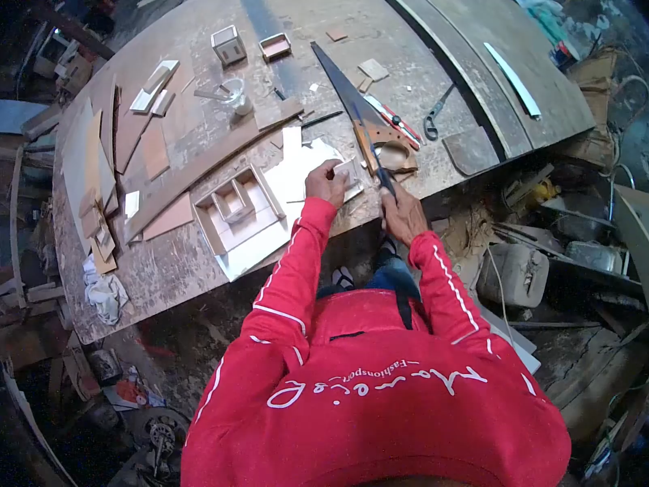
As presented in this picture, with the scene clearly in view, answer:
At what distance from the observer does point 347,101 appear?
1.766ft

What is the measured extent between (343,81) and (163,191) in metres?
0.557

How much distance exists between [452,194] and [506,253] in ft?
1.501

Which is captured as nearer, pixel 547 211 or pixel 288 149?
pixel 288 149

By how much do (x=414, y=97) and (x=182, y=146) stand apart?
0.640 metres

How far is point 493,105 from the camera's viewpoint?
501mm

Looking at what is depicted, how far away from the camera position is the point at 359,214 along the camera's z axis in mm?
544

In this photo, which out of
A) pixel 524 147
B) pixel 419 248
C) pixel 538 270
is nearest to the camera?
pixel 419 248

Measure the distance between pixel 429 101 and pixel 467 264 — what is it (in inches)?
41.64

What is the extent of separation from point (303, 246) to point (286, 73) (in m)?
0.491

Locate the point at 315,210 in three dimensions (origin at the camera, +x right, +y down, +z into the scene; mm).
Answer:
(-15, -53, 408)

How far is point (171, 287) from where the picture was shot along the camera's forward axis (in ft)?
1.888

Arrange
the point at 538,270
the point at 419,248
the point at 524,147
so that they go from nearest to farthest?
the point at 419,248
the point at 524,147
the point at 538,270

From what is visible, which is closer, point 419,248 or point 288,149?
point 419,248

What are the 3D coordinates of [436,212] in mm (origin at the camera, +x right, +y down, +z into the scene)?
(633, -175, 1310)

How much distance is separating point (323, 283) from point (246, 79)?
1.011 m

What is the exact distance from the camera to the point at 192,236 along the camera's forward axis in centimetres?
56.6

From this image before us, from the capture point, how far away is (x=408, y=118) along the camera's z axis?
21.13 inches

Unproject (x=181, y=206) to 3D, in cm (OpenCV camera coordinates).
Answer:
(-37.0, -9.5, 56.2)

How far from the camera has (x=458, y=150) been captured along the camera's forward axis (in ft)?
1.715

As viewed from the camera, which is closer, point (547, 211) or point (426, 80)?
point (426, 80)

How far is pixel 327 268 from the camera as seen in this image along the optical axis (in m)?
1.358

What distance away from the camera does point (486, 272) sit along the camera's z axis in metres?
1.158
